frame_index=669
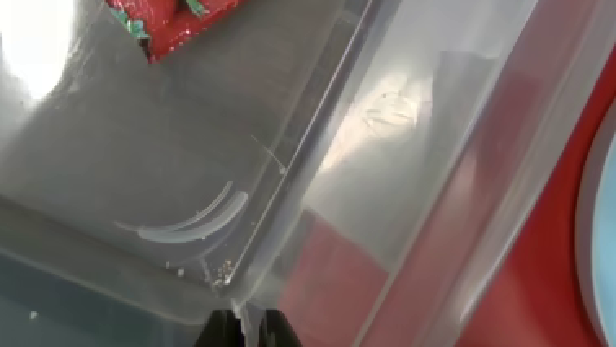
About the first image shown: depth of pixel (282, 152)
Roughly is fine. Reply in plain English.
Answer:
Somewhere near 18 cm.
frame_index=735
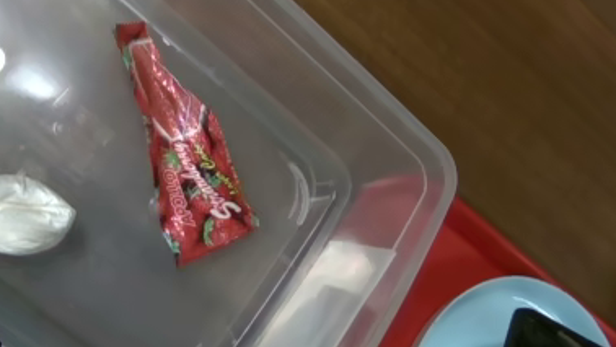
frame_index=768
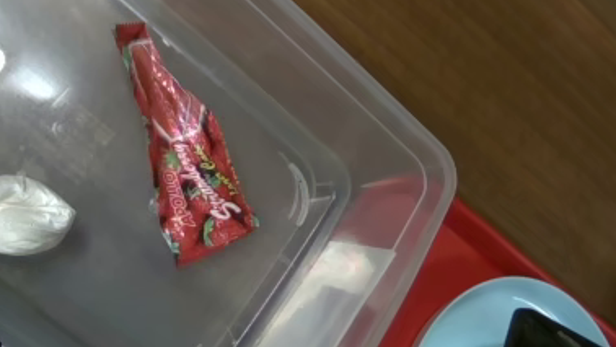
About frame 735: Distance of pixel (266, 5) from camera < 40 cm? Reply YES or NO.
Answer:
YES
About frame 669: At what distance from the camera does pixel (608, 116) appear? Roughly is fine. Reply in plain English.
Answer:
I'd estimate 20 cm.
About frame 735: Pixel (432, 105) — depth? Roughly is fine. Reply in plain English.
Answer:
It's about 39 cm away.
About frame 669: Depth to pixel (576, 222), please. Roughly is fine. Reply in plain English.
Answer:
Approximately 21 cm.
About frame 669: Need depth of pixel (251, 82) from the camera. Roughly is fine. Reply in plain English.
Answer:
Approximately 18 cm.
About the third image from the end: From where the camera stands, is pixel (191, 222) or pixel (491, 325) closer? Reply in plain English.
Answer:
I'd say pixel (191, 222).
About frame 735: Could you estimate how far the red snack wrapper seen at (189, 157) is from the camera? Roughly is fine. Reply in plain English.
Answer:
Close to 29 cm.
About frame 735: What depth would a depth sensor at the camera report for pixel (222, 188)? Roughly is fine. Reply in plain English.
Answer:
The camera is 30 cm from pixel (222, 188).
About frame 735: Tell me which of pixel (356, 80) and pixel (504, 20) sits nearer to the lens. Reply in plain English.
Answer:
Pixel (356, 80) is the nearer one.
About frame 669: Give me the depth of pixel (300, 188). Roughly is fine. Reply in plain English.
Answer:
18 cm or so.
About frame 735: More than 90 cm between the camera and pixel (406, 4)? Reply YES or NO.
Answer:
NO
